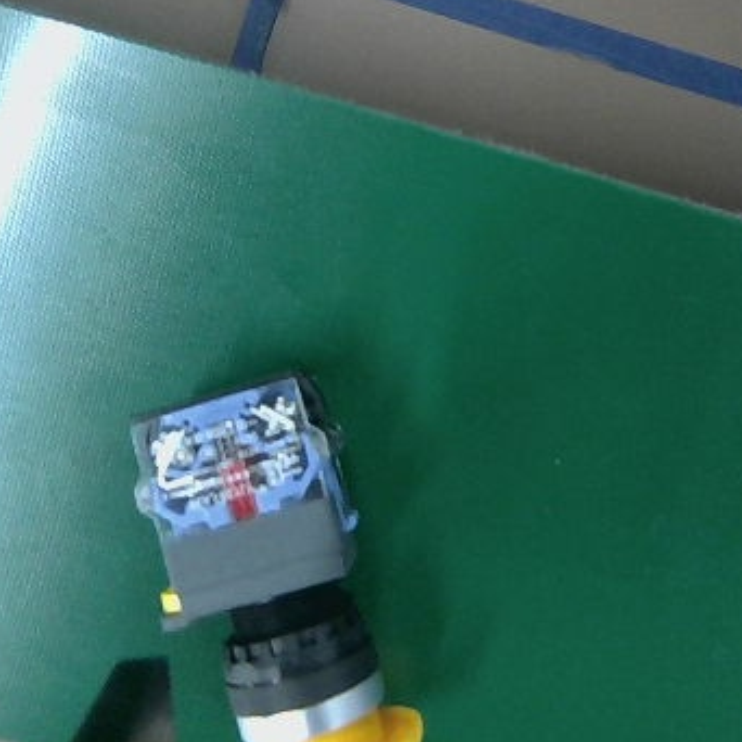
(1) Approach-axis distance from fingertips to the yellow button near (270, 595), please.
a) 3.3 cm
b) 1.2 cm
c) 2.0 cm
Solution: a
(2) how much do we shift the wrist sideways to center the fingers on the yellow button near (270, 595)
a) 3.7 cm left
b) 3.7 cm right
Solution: a
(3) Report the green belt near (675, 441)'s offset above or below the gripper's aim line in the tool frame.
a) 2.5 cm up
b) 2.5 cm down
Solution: a
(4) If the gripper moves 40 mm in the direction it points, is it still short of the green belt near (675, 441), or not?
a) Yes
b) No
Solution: a
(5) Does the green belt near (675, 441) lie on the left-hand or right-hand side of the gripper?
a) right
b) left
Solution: a
